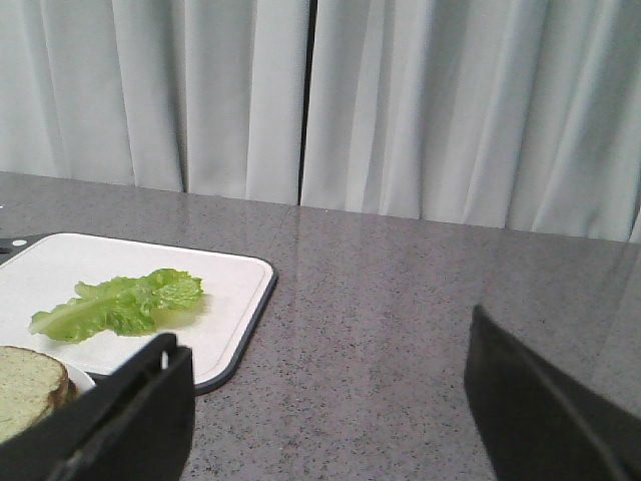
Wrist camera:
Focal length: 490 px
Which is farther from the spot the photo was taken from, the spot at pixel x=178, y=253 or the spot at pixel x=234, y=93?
the spot at pixel x=234, y=93
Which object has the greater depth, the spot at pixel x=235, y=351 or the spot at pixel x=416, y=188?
the spot at pixel x=416, y=188
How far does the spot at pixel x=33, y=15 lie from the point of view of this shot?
29.2 in
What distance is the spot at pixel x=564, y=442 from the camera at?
2.9 in
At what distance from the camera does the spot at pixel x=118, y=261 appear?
23.5 in
